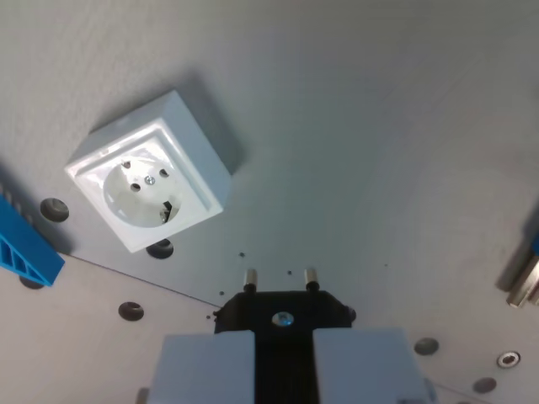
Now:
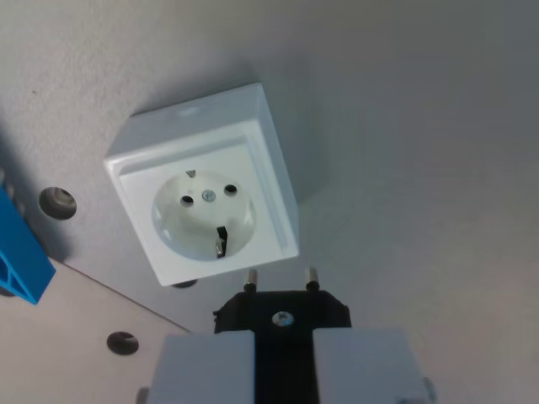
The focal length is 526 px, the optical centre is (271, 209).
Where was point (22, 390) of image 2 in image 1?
[66, 363]
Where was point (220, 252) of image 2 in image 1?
[164, 219]
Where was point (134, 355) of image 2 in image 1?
[141, 320]
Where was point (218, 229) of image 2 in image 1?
[164, 203]
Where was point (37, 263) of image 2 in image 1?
[49, 257]
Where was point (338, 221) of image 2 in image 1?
[266, 183]
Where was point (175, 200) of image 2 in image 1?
[126, 188]
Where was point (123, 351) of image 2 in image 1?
[132, 318]
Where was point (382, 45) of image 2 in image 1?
[255, 41]
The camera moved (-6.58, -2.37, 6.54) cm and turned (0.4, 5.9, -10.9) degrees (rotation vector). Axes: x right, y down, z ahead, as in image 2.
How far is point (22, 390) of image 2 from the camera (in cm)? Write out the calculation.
Match in image 1: (66, 363)
Lens distortion: small
With the camera's turn undone = (66, 363) rotated by (-0.4, -5.9, 10.9) degrees = (-27, 326)
Shift in y = 326 − 390 = -64 px
Pixels from centre = 326 − 209 = 117 px
Depth = (focal length × move down − pixels from centre × move ahead) / shift = (526 × (-2.37) − 117 × 6.54) / (-64) = (-1246.62 − 765.18) / (-64) = -2011.8 / (-64) = 31.4 cm
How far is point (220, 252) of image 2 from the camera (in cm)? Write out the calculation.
Match in image 1: (164, 219)
Lens distortion: small
With the camera's turn undone = (164, 219) rotated by (-0.4, -5.9, 10.9) degrees = (106, 197)
Shift in x = 106 − 220 = -114 px
Pixels from centre = 106 − 271 = -165 px
Depth = (focal length × move right − pixels from centre × move ahead) / shift = (526 × (-6.58) − (-165) × 6.54) / (-114) = (-3461.08 − (-1079.1)) / (-114) = -2381.98 / (-114) = 20.9 cm
